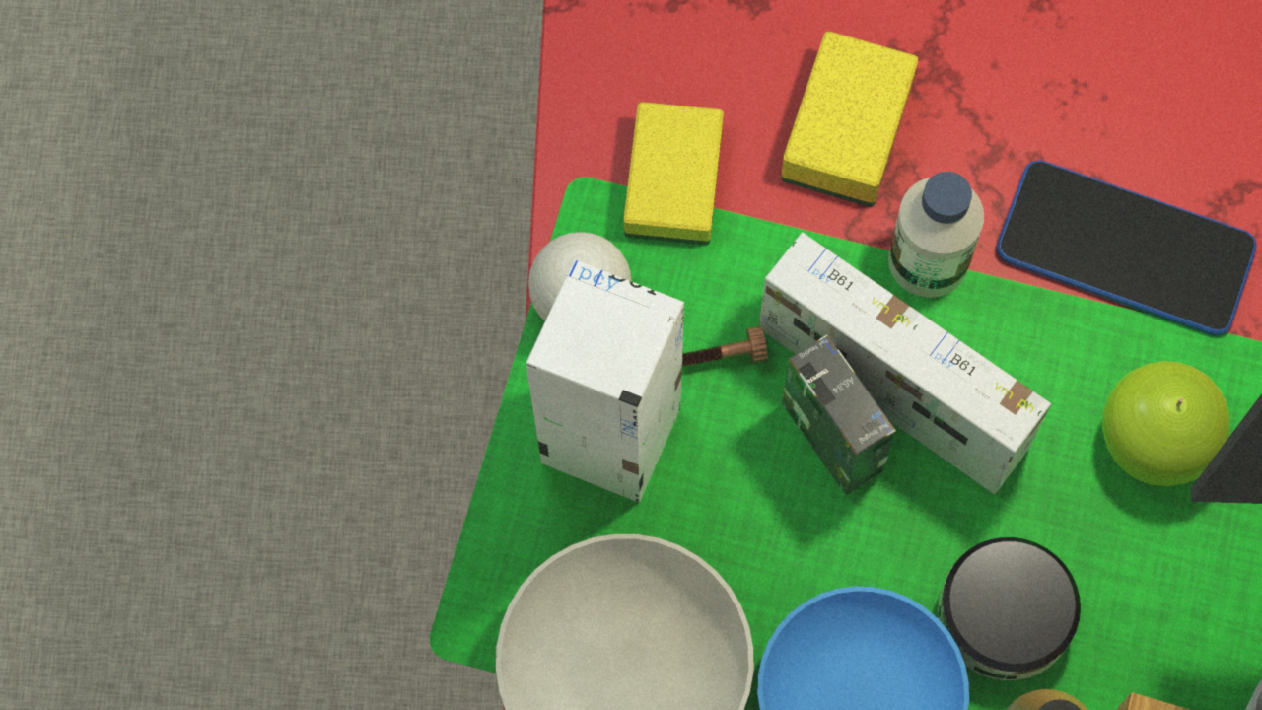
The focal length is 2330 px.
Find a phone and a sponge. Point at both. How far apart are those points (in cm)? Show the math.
Phone: pixel (1127, 248), depth ≈ 154.5 cm
Sponge: pixel (673, 174), depth ≈ 154.5 cm
Gap in the image plane ≈ 30.4 cm
Depth gap = 154.5 - 154.5 = 0.0 cm
Distance = √(gap in the image plane² + depth gap²) = √(30.4² + 0.0²) = 30.4 cm
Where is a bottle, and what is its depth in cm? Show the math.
Position in the image: (936, 235)
Edge pixels: (897, 224), (976, 244)
Span in pixels = √((976 - 897)² + (244 - 224)²) = 81 px
True span ≈ 5.1 cm
Distance from the camera = focal length × true span / span in pixels = 2330 × 5.1 / 81 = 146.7 cm
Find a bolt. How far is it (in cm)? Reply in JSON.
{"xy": [733, 350], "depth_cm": 151.4}
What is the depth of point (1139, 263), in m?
1.541
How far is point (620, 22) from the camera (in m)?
1.616
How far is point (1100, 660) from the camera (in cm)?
145.9
